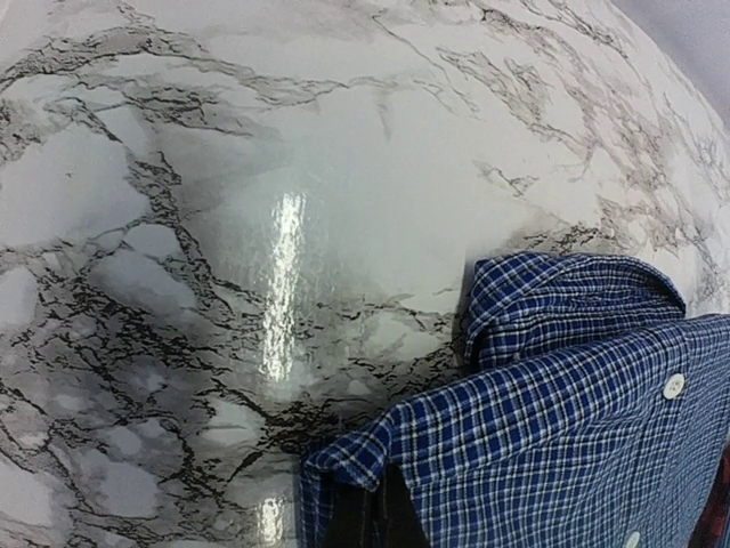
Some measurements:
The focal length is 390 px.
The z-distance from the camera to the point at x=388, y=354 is 13.1 cm.
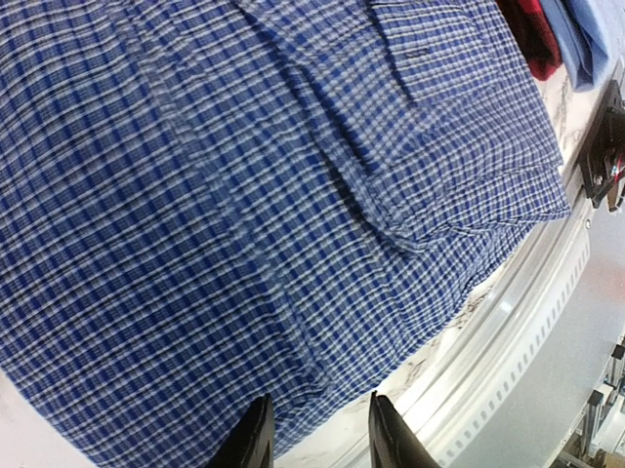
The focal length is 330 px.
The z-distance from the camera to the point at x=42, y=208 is 8.4 cm.
